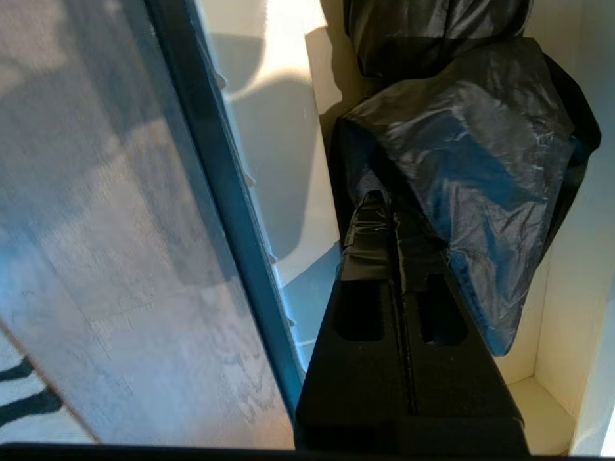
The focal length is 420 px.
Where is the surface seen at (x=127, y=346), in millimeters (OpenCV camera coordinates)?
(-244, 158, 599)

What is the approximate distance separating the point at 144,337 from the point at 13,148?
283 millimetres

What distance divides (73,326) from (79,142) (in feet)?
0.80

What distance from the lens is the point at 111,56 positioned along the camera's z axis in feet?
1.44

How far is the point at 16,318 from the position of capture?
0.54m

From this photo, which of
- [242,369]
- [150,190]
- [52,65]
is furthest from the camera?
[242,369]

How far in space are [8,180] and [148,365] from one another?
30.2 cm

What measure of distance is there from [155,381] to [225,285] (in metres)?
0.19

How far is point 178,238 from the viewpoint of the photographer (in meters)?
0.54

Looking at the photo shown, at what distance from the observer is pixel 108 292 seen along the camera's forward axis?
55.5cm

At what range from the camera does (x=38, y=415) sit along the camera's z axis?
0.61m

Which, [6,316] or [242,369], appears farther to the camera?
[242,369]

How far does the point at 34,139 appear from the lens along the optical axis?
456 millimetres

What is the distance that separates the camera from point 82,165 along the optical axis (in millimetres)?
478

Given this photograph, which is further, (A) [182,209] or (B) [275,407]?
(B) [275,407]

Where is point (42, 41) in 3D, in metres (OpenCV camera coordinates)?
(-0.247, -0.178, 0.419)

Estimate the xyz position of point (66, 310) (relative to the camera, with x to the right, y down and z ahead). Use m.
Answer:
(-0.298, 0.100, 0.551)

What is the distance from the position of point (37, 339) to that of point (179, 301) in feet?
0.57

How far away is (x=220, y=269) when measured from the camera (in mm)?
580

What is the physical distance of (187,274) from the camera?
57.2 centimetres

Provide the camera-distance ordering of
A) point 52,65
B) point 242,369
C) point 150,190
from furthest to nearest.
point 242,369 → point 150,190 → point 52,65

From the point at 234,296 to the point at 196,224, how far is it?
0.407 feet

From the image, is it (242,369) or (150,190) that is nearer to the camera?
(150,190)
